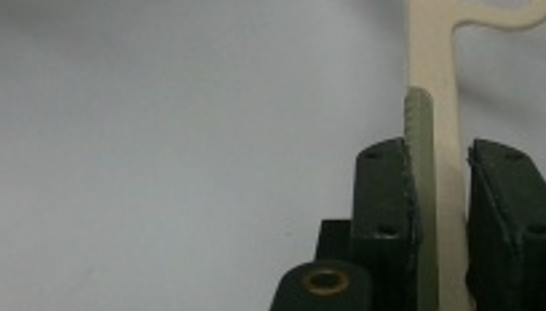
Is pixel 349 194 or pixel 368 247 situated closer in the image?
pixel 368 247

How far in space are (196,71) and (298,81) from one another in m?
0.032

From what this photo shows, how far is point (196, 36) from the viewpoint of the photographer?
0.187 meters

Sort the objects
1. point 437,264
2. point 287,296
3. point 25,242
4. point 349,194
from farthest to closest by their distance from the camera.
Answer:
1. point 25,242
2. point 349,194
3. point 437,264
4. point 287,296

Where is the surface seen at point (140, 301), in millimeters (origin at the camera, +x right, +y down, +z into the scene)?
(-32, 36, 153)

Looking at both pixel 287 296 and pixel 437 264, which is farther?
pixel 437 264

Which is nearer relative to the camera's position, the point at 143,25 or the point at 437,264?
the point at 437,264

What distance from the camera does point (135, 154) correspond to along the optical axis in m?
0.174

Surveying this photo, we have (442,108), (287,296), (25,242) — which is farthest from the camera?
(25,242)

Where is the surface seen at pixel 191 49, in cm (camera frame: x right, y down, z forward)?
(-2.4, -3.2, 18.6)

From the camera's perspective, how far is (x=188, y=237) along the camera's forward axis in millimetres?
157

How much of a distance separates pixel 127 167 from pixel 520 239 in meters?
0.126

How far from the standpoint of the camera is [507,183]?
8.2cm

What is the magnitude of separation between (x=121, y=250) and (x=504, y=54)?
0.378 ft

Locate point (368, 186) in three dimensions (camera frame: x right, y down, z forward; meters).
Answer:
(0.015, 0.005, 0.088)

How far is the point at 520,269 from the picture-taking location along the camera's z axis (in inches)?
2.71

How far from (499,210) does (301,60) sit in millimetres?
103

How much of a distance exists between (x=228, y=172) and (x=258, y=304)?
37 mm

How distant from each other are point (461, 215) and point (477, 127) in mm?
61

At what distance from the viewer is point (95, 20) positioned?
0.202 meters

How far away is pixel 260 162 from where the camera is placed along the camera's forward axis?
0.527 feet

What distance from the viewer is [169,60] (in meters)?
0.186

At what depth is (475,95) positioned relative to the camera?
0.151 meters
